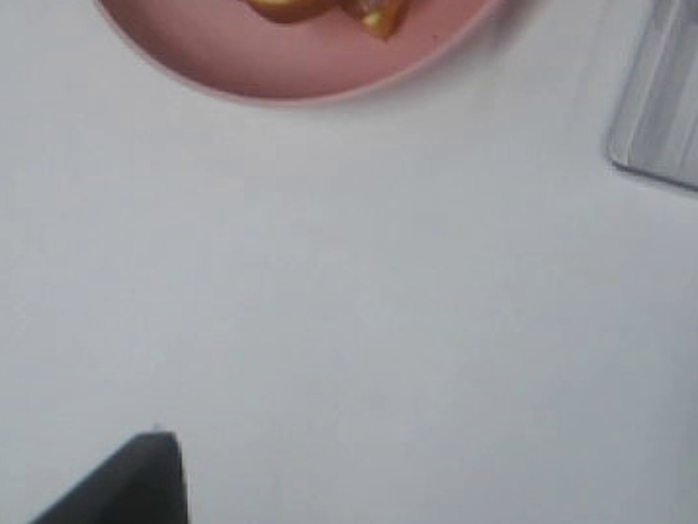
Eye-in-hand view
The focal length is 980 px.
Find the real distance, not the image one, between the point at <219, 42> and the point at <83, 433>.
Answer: approx 0.172m
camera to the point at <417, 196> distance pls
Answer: Somewhere near 0.386m.
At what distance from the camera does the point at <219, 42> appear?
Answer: Close to 0.402m.
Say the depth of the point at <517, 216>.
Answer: The point at <517, 216> sits about 0.374m away.
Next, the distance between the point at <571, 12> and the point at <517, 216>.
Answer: It's about 0.082m.
